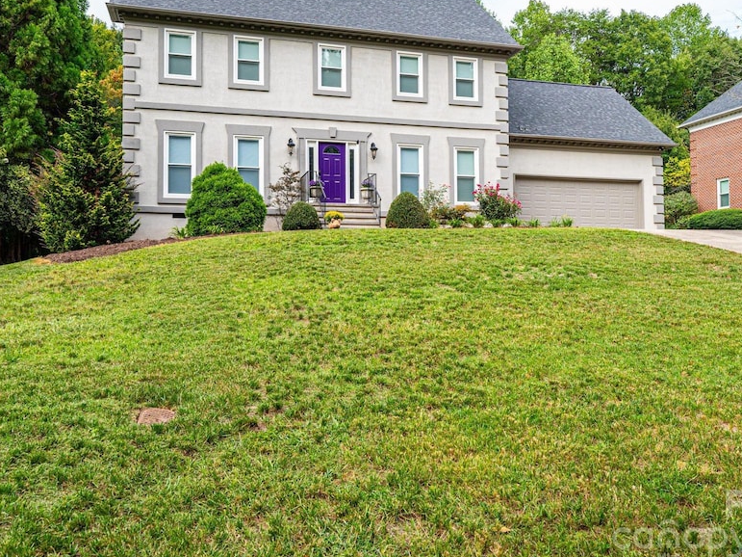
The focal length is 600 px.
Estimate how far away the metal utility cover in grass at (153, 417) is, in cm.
472.1
